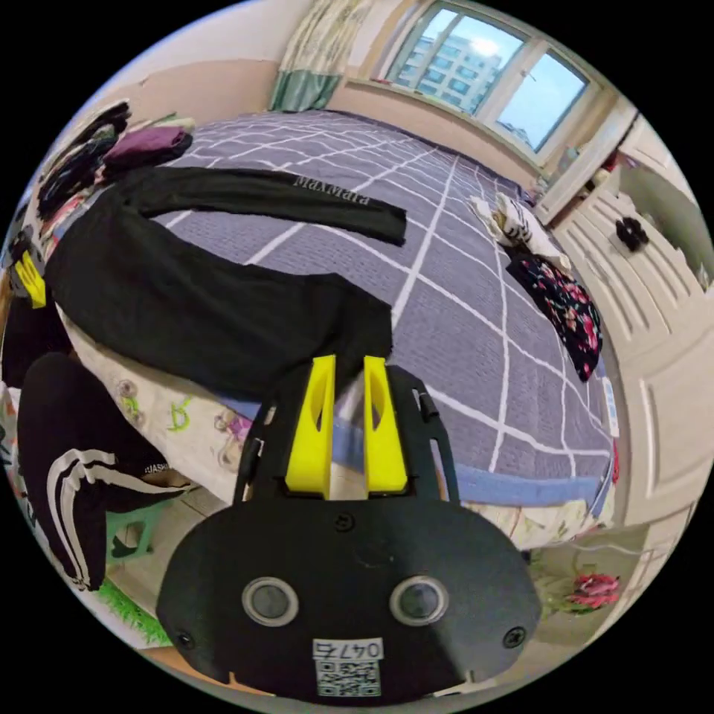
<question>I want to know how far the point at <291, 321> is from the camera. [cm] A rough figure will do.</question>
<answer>19</answer>
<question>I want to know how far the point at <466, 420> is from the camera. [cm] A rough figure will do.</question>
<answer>21</answer>
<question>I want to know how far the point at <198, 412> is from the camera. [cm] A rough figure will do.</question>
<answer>15</answer>
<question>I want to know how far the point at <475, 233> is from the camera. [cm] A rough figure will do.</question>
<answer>41</answer>
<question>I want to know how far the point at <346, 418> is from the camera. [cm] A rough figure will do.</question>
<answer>18</answer>
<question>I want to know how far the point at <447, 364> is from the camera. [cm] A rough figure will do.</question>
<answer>23</answer>
